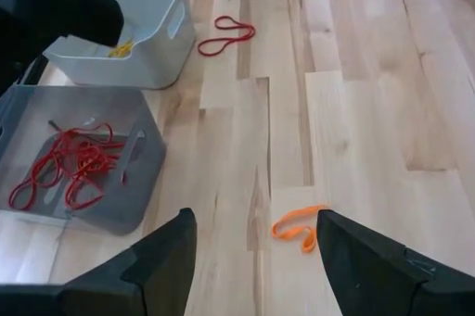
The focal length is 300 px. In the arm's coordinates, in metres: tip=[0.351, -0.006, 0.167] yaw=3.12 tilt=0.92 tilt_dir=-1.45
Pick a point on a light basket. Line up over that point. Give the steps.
Light basket: at (145, 42)
Going straight down, the gripper lands at: (279, 299)
Offset right in the image ≈ -0.125 m
Offset up in the image ≈ 0.258 m
Image right, in the arm's axes = (cos(yaw), sin(yaw)) = (cos(3.12), sin(3.12)) = (-1.000, 0.022)
Image up, in the arm's axes = (-sin(yaw), cos(yaw)) = (-0.022, -1.000)
Move = offset right × image right + offset up × image up = -0.125 × (-1.000, 0.022) + 0.258 × (-0.022, -1.000) = (0.119, -0.261) m
Target = tip + move = (0.351, -0.006) + (0.119, -0.261) = (0.470, -0.267) m
Distance to move = √(0.119² + (-0.261)²) = 0.287 m
Already lined up (within 0.02 m)? 0.287 ≥ 0.02, so no
